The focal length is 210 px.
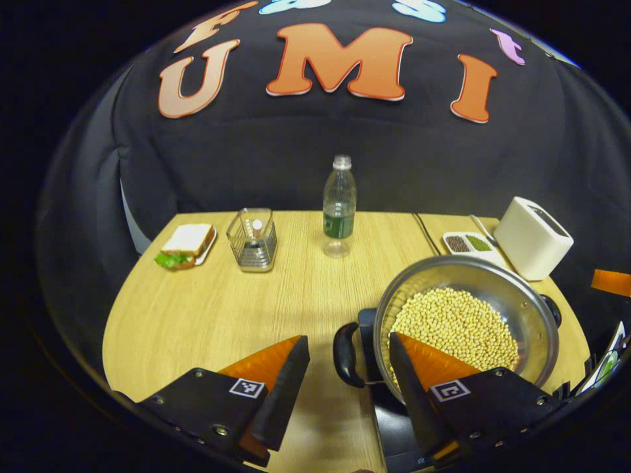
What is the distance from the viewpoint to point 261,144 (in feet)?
1.682

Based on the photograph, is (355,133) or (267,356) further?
(355,133)

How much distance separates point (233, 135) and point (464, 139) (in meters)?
0.624

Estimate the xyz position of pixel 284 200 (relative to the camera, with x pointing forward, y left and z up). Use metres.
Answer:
(0.639, 0.099, 0.127)

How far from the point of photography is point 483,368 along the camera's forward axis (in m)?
0.144

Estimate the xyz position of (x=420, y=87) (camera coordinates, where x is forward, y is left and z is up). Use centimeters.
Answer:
(34.4, -23.5, 42.5)

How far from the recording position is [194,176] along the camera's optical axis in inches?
22.61

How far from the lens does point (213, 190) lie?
2.017 feet

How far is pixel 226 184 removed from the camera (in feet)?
1.968

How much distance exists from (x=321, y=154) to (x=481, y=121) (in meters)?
0.464

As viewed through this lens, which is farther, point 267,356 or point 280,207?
point 280,207

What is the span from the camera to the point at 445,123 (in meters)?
0.392

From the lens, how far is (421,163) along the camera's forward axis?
49.0 cm

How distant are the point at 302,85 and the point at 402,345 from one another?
0.574m

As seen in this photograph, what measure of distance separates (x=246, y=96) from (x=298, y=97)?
5.38 inches

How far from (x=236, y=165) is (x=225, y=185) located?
0.298 ft

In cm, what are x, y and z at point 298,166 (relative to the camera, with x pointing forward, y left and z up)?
(56.1, 5.2, 22.2)

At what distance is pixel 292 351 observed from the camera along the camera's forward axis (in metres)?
0.117

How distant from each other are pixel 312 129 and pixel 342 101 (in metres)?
0.117

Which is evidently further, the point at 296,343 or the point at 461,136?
the point at 461,136

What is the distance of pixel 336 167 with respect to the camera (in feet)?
0.990

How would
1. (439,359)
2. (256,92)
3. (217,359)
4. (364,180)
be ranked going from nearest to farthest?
(439,359)
(217,359)
(256,92)
(364,180)

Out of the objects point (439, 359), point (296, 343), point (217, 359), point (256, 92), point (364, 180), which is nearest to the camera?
point (439, 359)
